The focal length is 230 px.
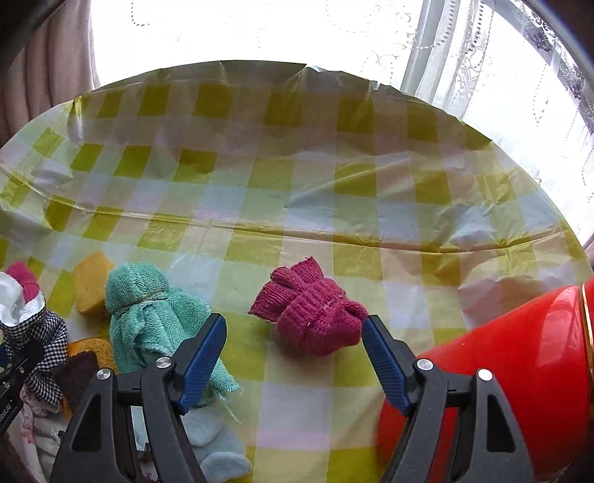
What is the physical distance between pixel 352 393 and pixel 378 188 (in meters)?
0.24

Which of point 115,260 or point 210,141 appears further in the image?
point 210,141

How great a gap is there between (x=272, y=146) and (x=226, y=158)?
6.8 cm

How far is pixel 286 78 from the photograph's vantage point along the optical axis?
258 mm

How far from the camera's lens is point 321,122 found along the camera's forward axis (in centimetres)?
28.7

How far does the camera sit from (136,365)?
0.393 feet

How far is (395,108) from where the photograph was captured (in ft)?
0.85

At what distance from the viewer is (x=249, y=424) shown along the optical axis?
137mm

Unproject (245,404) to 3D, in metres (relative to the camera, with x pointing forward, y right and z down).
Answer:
(0.147, -0.036, 0.113)

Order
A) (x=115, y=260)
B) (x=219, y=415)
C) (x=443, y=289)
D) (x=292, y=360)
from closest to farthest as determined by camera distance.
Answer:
1. (x=219, y=415)
2. (x=292, y=360)
3. (x=115, y=260)
4. (x=443, y=289)

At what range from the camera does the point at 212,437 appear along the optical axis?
0.11m

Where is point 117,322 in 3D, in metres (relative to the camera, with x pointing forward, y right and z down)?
(0.121, -0.123, 0.046)

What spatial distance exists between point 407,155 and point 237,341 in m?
0.32

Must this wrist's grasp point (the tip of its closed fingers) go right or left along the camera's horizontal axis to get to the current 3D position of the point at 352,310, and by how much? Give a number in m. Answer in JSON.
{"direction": "right", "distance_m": 0.038}

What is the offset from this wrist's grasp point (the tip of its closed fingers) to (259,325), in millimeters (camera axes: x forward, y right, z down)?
(60, -30, 22)

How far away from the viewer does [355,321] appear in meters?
0.14

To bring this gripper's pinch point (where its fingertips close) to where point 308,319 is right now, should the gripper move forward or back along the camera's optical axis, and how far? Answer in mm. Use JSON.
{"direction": "forward", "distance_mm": 21}

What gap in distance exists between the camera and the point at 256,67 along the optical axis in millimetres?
250

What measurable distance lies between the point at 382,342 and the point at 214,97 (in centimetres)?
36.1

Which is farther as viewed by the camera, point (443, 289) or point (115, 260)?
point (443, 289)

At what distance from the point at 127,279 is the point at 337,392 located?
0.587ft

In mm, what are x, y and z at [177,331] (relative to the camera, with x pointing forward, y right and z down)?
(130, -75, 48)

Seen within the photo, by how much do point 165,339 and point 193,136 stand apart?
0.29 meters

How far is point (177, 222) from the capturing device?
0.25 m

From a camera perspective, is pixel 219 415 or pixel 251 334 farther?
pixel 251 334

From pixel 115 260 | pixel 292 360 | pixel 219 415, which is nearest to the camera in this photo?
pixel 219 415

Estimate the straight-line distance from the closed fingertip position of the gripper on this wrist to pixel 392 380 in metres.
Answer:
0.07
